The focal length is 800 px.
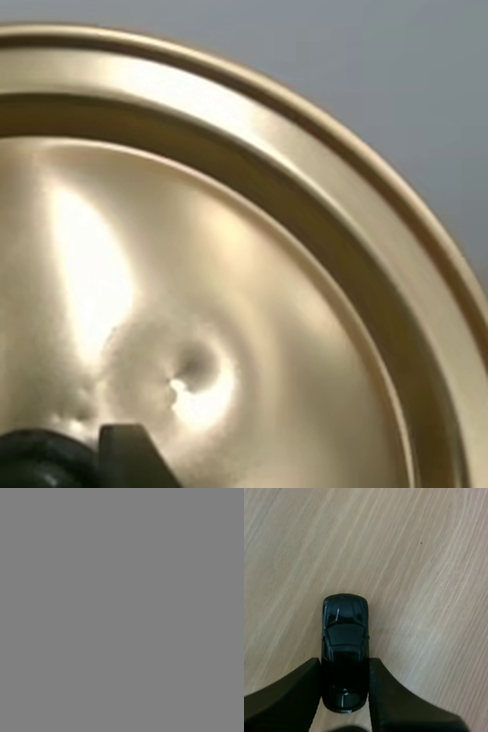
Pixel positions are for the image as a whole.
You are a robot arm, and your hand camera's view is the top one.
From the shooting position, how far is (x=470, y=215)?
39.8cm

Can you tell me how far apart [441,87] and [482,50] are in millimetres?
22

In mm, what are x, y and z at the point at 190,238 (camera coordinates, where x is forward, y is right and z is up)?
(155, -11, 1)

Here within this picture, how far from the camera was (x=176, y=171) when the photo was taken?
0.517 feet

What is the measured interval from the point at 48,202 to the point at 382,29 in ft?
0.714

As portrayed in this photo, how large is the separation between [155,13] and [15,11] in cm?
5.1

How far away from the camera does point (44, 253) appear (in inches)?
5.83

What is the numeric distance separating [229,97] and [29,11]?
0.147 m

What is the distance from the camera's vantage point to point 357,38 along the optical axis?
0.330 meters

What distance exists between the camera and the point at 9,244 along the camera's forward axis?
0.148 meters

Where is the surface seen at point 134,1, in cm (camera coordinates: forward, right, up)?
(28.5, -3.9, 8.7)

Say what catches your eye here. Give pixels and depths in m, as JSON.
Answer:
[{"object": "gold metal lid", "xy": [61, 260], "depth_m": 0.148}]

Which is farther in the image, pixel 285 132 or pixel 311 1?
pixel 311 1

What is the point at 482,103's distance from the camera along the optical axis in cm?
37.0

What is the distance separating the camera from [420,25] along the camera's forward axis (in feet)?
1.114

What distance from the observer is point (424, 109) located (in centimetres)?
35.9

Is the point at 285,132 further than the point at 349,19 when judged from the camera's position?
No
